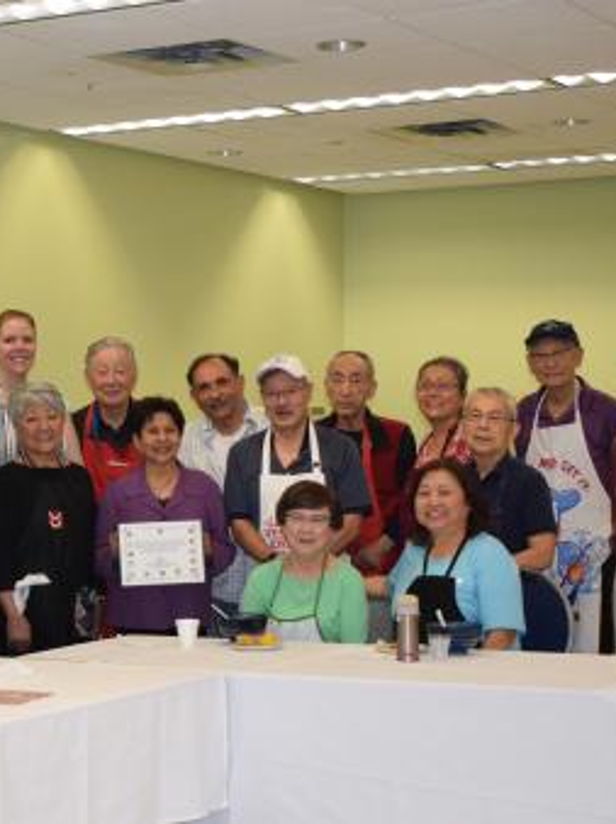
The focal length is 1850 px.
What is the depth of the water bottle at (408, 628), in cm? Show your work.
Edges: (408, 594), (408, 662)
Actual span ≈ 17.6 cm
Apparent span = 662 - 594 = 68 px
Distance from the camera = focal length · actual span / apparent span = 1850 · 17.6 / 68 = 478.8 cm
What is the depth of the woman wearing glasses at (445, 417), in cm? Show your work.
Edges: (441, 355), (441, 458)
Actual span ≈ 36.1 cm
Apparent span = 458 - 355 = 103 px
Distance from the camera = focal length · actual span / apparent span = 1850 · 36.1 / 103 = 648.4 cm
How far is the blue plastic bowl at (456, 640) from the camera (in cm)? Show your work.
Edges: (426, 639), (480, 638)
Actual span ≈ 14.3 cm
Apparent span = √((480 - 426)² + (639 - 638)²) = 54 px
Distance from the camera = focal length · actual span / apparent span = 1850 · 14.3 / 54 = 489.9 cm
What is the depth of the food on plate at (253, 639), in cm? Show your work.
Edges: (233, 639), (279, 639)
Actual span ≈ 12.8 cm
Apparent span = 279 - 233 = 46 px
Distance from the camera = focal length · actual span / apparent span = 1850 · 12.8 / 46 = 514.8 cm
